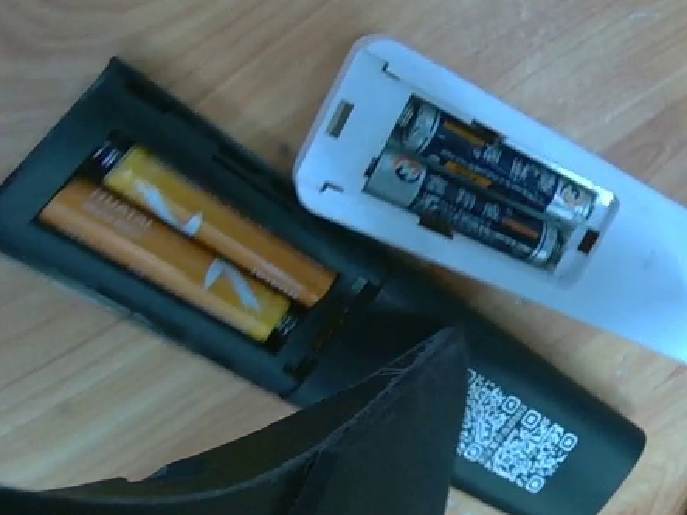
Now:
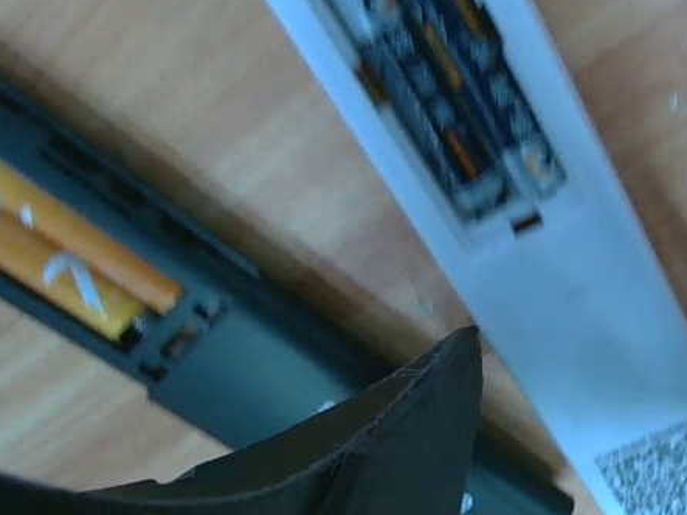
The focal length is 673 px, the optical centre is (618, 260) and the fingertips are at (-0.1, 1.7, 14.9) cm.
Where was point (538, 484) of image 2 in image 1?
[620, 426]
